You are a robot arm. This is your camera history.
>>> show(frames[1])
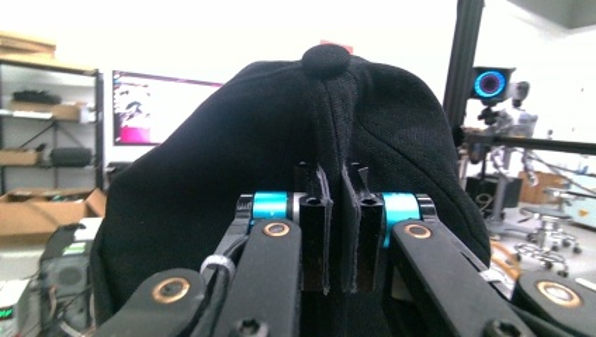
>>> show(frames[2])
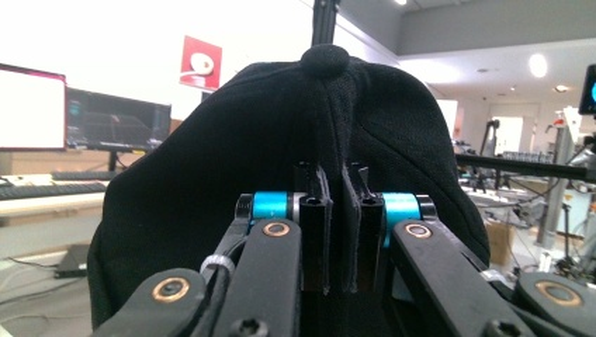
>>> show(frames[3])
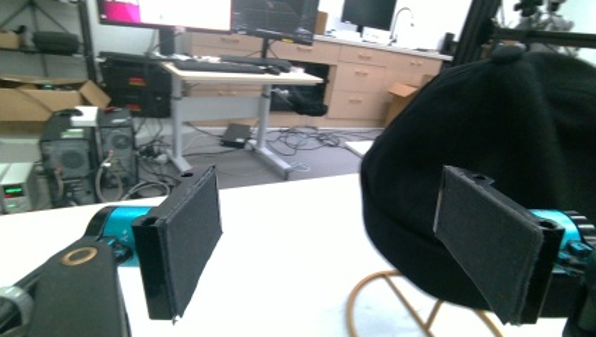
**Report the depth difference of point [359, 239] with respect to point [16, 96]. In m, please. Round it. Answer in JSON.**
{"value_m": -1.5}

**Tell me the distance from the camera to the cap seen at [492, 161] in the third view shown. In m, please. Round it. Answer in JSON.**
{"value_m": 0.2}

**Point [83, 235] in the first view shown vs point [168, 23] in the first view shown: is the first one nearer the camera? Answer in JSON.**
{"value": true}

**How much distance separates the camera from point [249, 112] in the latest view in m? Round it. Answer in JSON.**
{"value_m": 2.1}

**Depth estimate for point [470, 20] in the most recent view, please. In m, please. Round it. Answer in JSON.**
{"value_m": 1.3}

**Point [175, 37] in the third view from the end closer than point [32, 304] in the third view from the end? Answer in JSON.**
{"value": false}

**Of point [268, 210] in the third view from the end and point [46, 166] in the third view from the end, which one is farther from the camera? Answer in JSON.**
{"value": "point [46, 166] in the third view from the end"}

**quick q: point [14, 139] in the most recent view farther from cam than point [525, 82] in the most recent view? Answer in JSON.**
{"value": true}

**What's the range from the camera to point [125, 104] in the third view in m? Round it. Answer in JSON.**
{"value_m": 2.5}

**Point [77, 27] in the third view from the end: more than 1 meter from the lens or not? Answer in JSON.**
{"value": true}

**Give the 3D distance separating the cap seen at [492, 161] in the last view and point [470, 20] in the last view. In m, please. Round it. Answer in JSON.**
{"value_m": 1.4}

